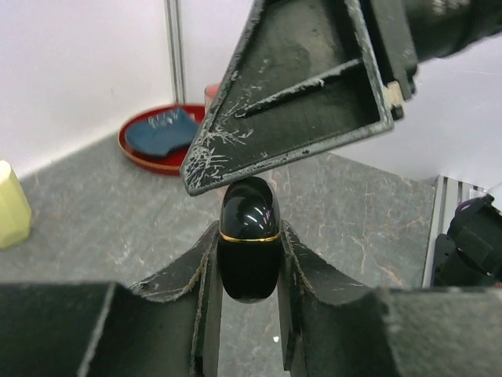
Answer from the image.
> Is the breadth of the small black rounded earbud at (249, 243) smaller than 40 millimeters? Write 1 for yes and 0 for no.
1
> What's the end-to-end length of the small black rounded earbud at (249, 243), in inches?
Around 1.9 inches long.
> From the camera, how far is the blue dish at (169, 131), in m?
It's about 0.706 meters away.
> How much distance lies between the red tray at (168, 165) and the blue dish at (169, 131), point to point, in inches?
Somewhere around 4.4 inches.
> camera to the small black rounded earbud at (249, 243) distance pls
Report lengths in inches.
4.4 inches from the camera.
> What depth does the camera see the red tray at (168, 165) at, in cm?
63.3 centimeters.
